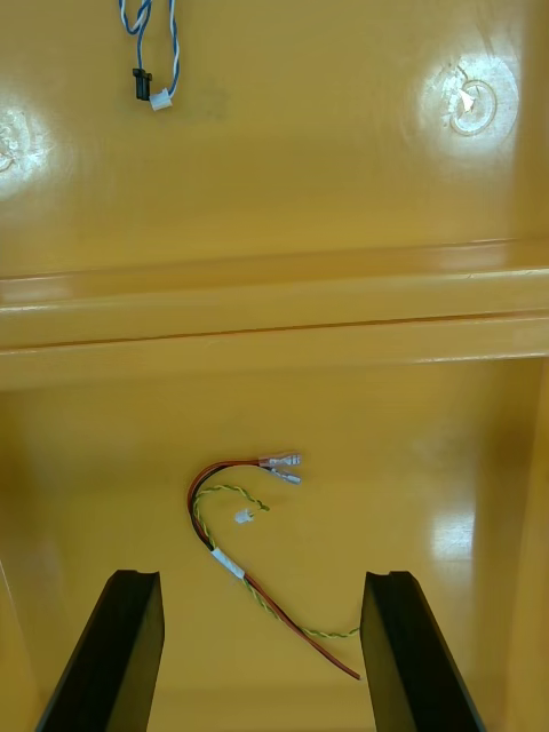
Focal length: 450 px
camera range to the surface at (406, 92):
187 millimeters
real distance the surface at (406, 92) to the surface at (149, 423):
193 millimeters
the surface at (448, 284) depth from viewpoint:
148 millimeters
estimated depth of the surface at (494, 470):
239 millimeters
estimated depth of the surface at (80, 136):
194 millimeters
